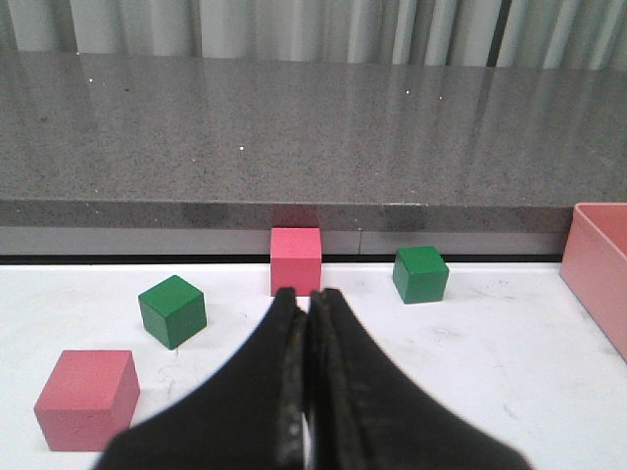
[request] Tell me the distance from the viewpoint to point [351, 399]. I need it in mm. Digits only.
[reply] 72
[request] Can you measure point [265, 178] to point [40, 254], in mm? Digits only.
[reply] 304
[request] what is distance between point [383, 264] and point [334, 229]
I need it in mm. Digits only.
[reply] 87
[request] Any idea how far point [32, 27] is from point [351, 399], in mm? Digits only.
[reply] 1261
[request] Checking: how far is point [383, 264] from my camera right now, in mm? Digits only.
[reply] 641
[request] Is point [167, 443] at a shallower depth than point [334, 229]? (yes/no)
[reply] yes
